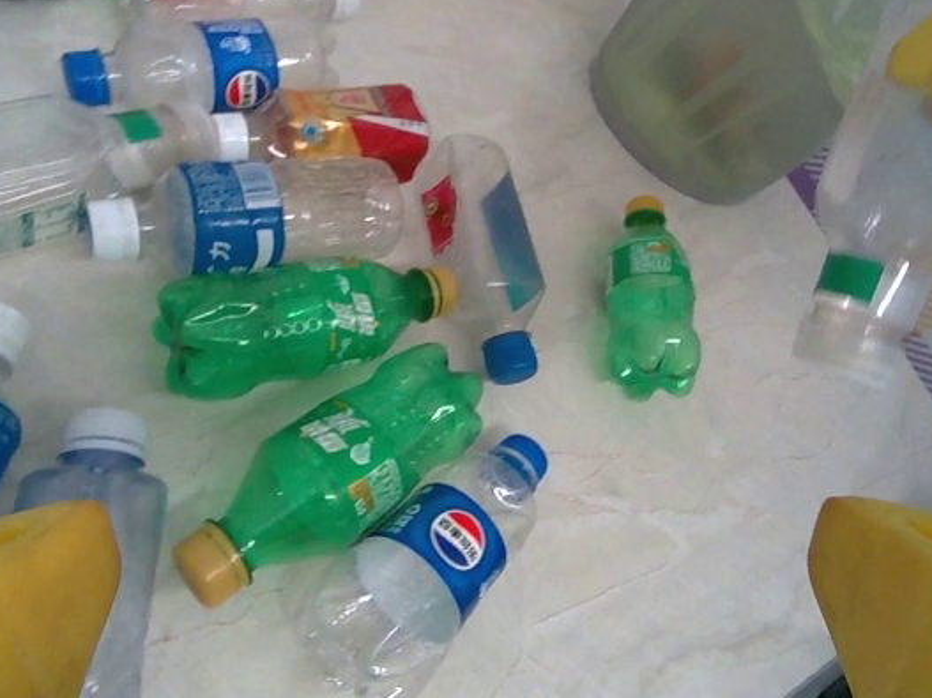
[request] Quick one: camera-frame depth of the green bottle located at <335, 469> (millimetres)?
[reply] Approximately 296 millimetres.
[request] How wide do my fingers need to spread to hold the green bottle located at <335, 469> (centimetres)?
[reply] Approximately 5.7 centimetres.
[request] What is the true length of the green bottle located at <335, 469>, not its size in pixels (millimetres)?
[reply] Approximately 160 millimetres.
